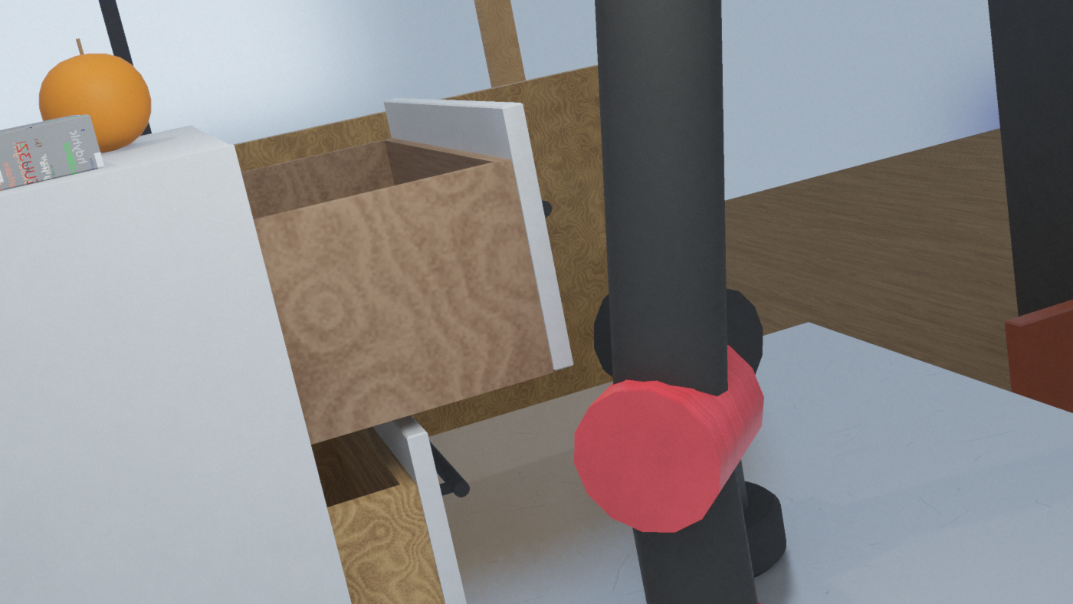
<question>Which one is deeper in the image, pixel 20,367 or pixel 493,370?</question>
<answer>Pixel 493,370</answer>
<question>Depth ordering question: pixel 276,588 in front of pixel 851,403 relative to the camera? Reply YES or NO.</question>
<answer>YES</answer>
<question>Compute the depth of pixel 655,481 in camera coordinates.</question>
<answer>57.3 centimeters</answer>
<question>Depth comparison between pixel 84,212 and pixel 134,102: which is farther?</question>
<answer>Pixel 134,102</answer>
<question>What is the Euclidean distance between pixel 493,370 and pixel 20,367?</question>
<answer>24.6 centimeters</answer>
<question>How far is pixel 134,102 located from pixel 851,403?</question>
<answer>63.0 centimeters</answer>
